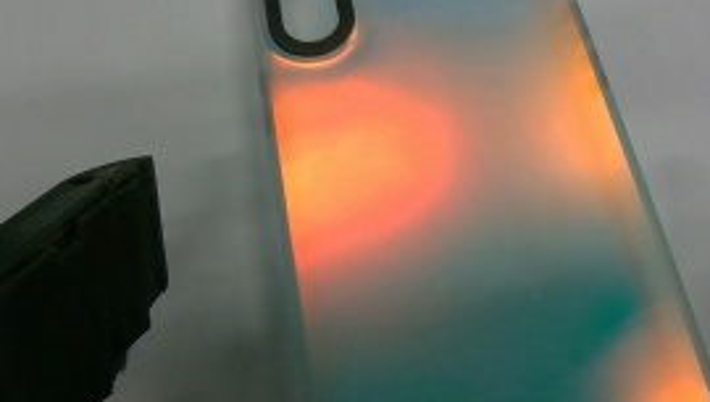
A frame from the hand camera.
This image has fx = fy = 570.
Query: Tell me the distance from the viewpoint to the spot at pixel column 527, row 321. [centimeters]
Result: That's 11.6cm.
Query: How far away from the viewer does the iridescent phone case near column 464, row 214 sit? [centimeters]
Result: The depth is 12.3cm.
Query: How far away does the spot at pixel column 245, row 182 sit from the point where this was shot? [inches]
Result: 5.1in, roughly.
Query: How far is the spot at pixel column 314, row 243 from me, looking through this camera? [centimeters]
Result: About 12.3cm from the camera.
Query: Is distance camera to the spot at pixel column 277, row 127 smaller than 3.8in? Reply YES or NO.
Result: NO
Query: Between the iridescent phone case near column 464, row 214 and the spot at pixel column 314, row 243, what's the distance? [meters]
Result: 0.033m or so.
